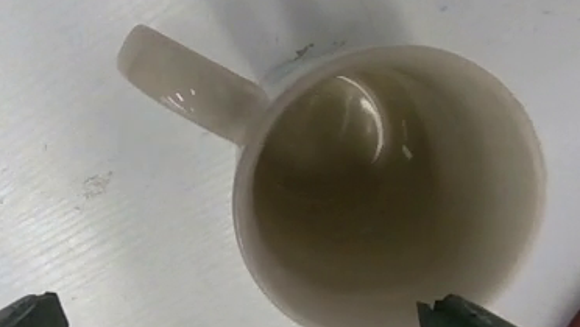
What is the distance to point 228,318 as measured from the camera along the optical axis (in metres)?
0.344

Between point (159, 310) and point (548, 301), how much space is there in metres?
0.208

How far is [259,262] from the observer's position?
0.200m

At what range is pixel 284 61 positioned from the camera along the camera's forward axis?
0.322 m

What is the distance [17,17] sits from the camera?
30.3 centimetres

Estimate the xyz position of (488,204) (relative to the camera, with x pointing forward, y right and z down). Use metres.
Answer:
(0.222, 0.064, 0.014)

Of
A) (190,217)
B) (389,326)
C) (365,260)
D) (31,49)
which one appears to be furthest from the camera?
(190,217)

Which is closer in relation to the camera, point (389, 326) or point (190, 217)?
point (389, 326)

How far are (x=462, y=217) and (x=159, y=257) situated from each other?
0.161 metres

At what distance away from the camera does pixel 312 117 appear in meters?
0.320

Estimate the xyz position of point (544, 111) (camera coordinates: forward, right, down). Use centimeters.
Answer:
(34.3, 12.4, -2.5)

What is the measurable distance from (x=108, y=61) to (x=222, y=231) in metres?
0.099

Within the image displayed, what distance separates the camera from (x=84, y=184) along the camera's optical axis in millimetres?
321

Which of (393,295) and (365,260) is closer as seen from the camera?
(393,295)

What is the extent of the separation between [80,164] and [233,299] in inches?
4.08

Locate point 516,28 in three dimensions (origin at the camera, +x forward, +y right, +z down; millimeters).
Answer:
(333, 106, -64)

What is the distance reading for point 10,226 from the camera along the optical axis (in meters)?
0.321

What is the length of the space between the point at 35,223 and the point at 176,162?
0.077 m

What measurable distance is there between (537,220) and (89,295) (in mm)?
225

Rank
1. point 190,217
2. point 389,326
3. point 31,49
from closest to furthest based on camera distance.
point 389,326, point 31,49, point 190,217

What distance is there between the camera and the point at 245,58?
0.319m

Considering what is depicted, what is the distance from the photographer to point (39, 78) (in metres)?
0.309
